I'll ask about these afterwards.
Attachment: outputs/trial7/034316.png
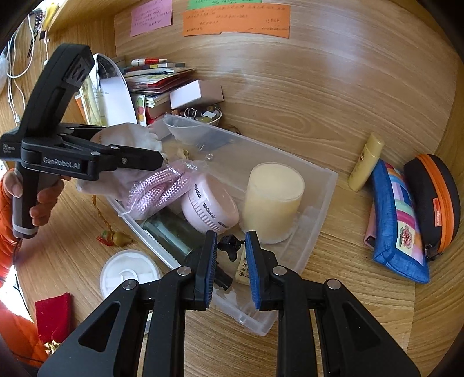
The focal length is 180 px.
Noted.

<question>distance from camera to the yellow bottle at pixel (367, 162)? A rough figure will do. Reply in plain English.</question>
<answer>The yellow bottle at pixel (367, 162) lies at roughly 21 cm from the camera.</answer>
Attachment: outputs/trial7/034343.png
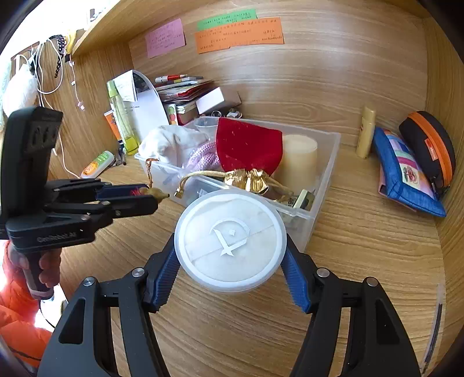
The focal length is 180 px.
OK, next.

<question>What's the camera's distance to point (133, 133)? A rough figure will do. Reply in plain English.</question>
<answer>Relative to the camera, point (133, 133) sits at a depth of 43 cm.</answer>
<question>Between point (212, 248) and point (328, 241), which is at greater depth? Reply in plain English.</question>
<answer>Depth comparison of point (212, 248) and point (328, 241): the farther is point (328, 241).</answer>
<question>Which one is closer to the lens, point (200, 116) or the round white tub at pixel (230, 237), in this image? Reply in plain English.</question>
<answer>Checking point (200, 116) against the round white tub at pixel (230, 237), the one with less depth is the round white tub at pixel (230, 237).</answer>
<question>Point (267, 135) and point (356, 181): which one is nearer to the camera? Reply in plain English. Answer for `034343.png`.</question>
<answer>Of point (267, 135) and point (356, 181), the shallower in depth is point (267, 135).</answer>
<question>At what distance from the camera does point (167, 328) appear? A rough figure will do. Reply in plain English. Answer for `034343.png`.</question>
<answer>In camera coordinates, point (167, 328) has a depth of 13 cm.</answer>
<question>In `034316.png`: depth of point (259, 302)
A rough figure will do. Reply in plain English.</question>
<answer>Point (259, 302) sits 6 cm from the camera.</answer>
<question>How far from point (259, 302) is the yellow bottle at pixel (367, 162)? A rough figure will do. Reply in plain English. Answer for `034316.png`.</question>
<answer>The direct distance between the yellow bottle at pixel (367, 162) and point (259, 302) works out to 26 cm.</answer>
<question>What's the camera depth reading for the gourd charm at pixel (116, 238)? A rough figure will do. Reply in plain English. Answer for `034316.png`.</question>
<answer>The gourd charm at pixel (116, 238) appears at a camera distance of 17 cm.</answer>
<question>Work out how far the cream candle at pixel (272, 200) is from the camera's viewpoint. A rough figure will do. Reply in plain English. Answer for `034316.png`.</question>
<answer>Relative to the camera, the cream candle at pixel (272, 200) sits at a depth of 15 cm.</answer>
